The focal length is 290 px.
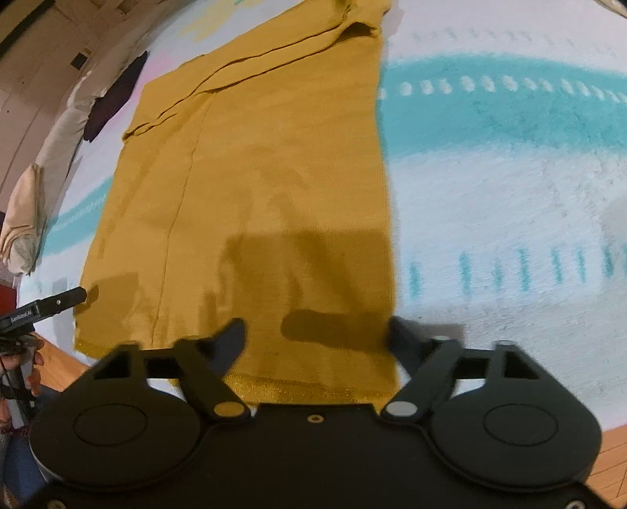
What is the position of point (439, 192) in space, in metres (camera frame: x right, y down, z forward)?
(0.073, -0.040, 0.160)

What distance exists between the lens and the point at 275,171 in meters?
0.206

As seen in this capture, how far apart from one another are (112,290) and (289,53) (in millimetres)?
313

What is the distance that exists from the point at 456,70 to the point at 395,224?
0.146 meters

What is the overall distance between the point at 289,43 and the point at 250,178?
0.181 metres

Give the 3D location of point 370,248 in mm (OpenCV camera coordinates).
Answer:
(30, -6, 164)

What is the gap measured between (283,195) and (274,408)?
15.8cm

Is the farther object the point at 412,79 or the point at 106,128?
the point at 106,128

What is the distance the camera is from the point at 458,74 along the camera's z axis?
6.94 inches

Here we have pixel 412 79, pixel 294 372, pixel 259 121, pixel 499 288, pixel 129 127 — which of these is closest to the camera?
pixel 499 288

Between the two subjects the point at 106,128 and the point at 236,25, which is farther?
the point at 106,128

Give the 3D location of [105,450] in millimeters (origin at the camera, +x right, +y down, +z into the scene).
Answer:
(-40, 36, 36)

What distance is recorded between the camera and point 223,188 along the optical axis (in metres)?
0.223

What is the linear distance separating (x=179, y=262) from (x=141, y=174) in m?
0.167

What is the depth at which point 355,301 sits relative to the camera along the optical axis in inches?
6.22

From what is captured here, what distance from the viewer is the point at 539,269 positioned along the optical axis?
0.407 ft

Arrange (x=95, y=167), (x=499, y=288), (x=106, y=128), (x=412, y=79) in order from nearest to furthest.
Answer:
(x=499, y=288) < (x=412, y=79) < (x=95, y=167) < (x=106, y=128)

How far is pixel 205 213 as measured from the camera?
0.731 ft

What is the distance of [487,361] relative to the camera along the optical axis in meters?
0.076

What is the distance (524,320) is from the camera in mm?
121

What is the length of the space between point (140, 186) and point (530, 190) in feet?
1.210

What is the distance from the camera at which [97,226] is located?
0.327 m

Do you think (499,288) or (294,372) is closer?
(499,288)
